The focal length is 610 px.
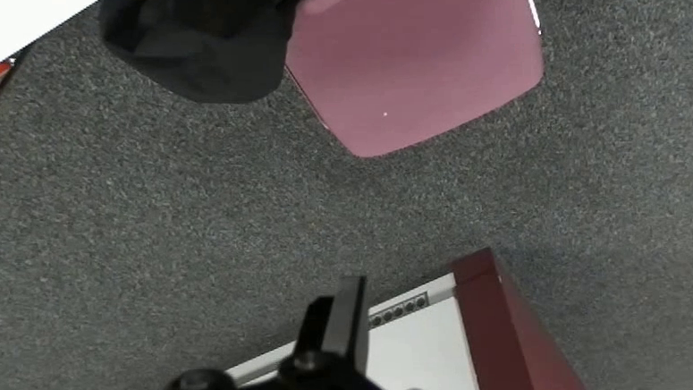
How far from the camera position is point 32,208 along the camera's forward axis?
6.339 feet

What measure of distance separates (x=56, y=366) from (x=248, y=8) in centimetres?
229.4

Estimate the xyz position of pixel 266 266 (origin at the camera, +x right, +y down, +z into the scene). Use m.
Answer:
(-0.279, 0.254, 2.198)

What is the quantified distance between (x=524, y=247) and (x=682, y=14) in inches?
38.41

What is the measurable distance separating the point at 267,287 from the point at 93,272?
0.578m

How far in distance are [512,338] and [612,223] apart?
0.620m

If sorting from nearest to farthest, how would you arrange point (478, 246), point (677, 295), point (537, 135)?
point (537, 135) < point (478, 246) < point (677, 295)

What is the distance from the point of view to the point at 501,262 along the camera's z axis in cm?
228.0

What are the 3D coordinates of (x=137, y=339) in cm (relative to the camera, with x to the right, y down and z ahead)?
(-80.3, 56.4, 245.5)

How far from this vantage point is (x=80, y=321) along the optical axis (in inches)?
92.06

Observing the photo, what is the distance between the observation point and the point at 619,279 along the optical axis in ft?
8.036

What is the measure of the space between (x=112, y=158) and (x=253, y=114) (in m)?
0.426

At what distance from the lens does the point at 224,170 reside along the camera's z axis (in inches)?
73.74

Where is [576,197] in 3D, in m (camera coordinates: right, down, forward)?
(0.805, 0.007, 2.070)

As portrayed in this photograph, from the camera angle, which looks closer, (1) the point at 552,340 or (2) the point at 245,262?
(2) the point at 245,262

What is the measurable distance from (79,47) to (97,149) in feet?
1.049

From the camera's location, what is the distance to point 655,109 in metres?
1.817

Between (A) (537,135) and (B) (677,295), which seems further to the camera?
(B) (677,295)

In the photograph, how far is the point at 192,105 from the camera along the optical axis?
1706mm

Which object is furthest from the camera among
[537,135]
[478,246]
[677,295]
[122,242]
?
[677,295]

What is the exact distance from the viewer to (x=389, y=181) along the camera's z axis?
194.9cm

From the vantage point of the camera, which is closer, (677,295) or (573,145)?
(573,145)

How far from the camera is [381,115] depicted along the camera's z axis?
1.183m
